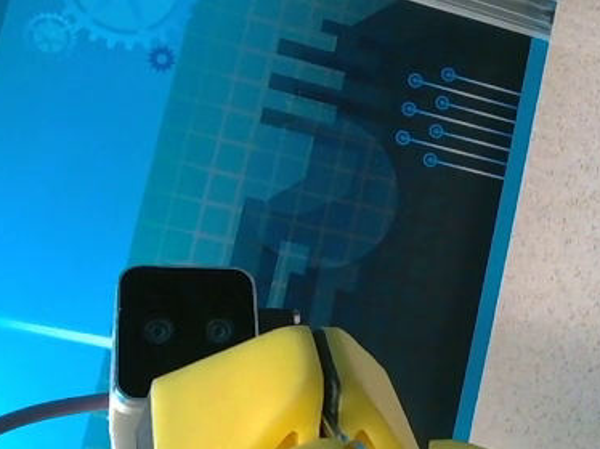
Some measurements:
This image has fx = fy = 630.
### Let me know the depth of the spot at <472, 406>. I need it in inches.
~28.0 in

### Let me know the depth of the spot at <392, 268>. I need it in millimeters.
~749 mm

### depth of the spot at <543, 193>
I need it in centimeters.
~61.7 cm

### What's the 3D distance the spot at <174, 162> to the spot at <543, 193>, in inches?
~16.1 in

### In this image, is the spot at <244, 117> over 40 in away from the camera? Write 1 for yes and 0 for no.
0

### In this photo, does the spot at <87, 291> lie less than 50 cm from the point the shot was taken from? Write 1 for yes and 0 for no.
0

